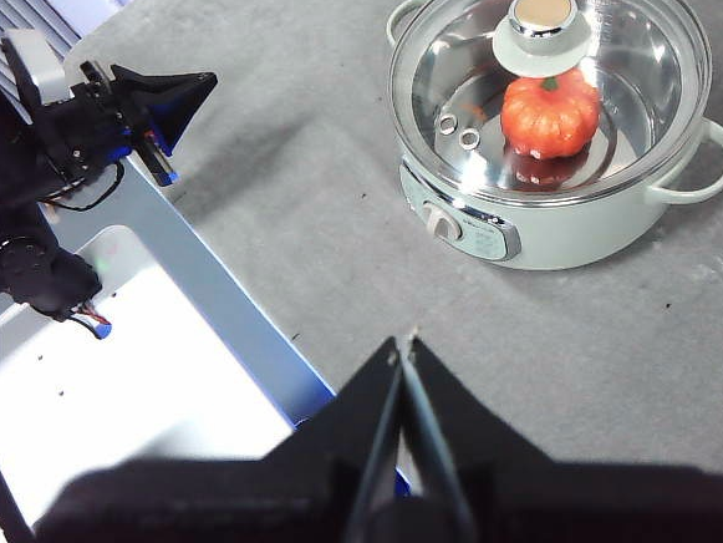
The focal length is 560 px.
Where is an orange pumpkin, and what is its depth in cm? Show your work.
Position in the image: (549, 113)
Endpoints: (502, 125), (598, 107)
Apparent size = sqrt((598 - 502)**2 + (125 - 107)**2) = 98 px
Physical size ~ 7.8 cm
Distance from the camera = focal length * physical size / apparent size = 560 * 7.8 / 98 = 44.6 cm
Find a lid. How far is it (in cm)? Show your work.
Position in the image: (524, 110)
Endpoints: (391, 79), (709, 79)
Apparent size = 709 - 391 = 318 px
Physical size ~ 23.8 cm
Distance from the camera = focal length * physical size / apparent size = 560 * 23.8 / 318 = 41.9 cm
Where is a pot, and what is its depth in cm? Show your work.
Position in the image: (508, 207)
Endpoints: (402, 151), (711, 66)
Apparent size = sqrt((711 - 402)**2 + (151 - 66)**2) = 320 px
Physical size ~ 23.2 cm
Distance from the camera = focal length * physical size / apparent size = 560 * 23.2 / 320 = 40.6 cm
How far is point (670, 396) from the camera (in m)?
0.44
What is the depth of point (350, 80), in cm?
64.9
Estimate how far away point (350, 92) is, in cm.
64.0
